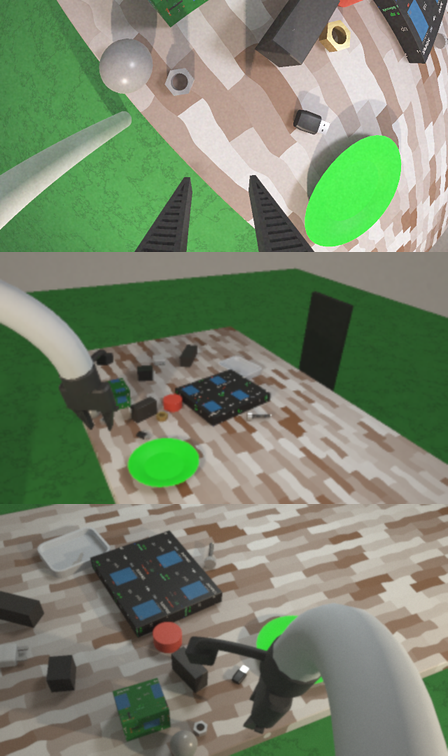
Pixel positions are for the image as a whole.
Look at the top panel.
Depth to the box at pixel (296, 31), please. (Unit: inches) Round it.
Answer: 4 in
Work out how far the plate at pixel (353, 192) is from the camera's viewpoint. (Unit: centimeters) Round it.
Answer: 20 cm
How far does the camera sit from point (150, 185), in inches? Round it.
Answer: 44 in
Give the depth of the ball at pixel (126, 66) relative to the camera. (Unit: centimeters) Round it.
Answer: 11 cm
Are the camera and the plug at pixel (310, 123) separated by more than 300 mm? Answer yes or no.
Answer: no
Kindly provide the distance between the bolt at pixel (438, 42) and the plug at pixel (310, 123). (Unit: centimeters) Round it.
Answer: 27 cm
